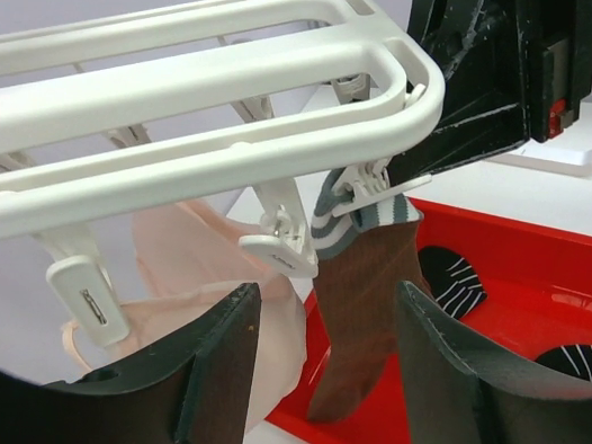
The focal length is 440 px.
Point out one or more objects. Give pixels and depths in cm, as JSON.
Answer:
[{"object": "dark brown sock", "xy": [364, 304], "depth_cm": 27.7}]

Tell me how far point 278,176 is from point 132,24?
0.118 m

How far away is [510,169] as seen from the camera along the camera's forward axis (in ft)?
1.975

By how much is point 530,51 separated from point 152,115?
0.487 ft

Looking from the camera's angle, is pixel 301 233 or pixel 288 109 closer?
pixel 301 233

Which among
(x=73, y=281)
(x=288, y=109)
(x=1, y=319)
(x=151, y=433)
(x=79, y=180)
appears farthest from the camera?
(x=288, y=109)

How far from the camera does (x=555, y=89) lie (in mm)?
180

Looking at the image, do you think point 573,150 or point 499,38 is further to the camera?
point 573,150

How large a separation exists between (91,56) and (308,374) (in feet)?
1.202

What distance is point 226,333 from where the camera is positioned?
0.102 m

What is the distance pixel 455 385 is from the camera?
74 mm

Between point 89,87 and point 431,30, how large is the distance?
0.454 feet

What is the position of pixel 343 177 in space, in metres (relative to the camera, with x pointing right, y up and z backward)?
(0.023, 0.021, -0.213)

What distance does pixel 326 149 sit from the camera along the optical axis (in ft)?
0.440

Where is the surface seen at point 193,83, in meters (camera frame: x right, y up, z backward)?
(-0.036, 0.049, -0.159)

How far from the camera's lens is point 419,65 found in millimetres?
153

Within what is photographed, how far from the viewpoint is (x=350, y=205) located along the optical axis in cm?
21.9

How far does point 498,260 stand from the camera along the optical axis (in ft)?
1.605
